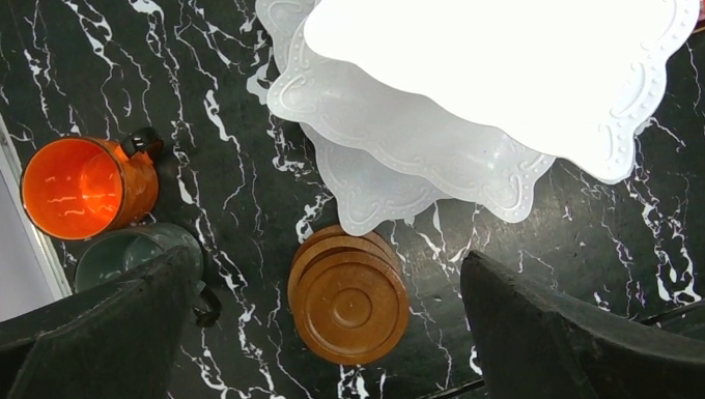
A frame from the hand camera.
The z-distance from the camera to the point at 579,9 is 19.4 cm.
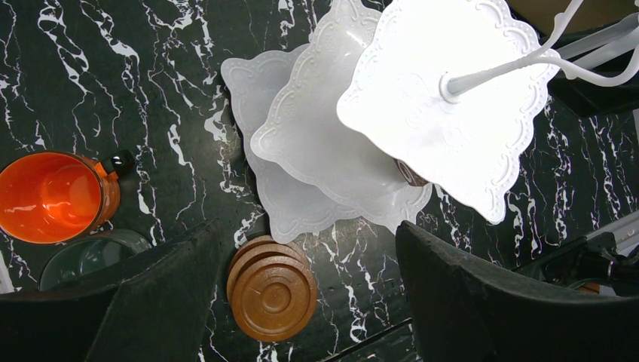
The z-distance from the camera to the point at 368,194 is 34.1 cm.
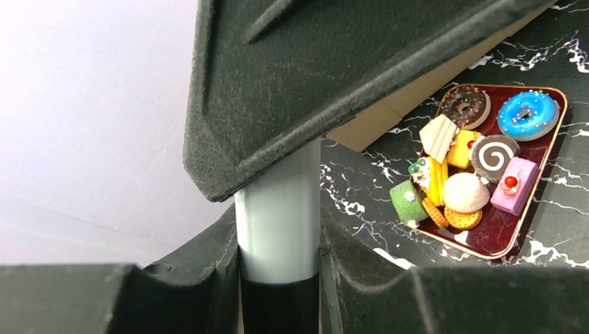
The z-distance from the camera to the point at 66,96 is 53.1 cm.
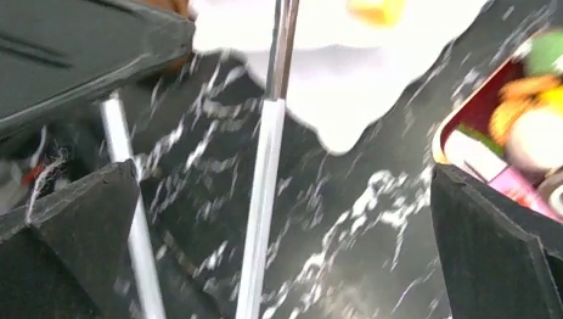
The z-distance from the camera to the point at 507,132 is 47.5 cm.
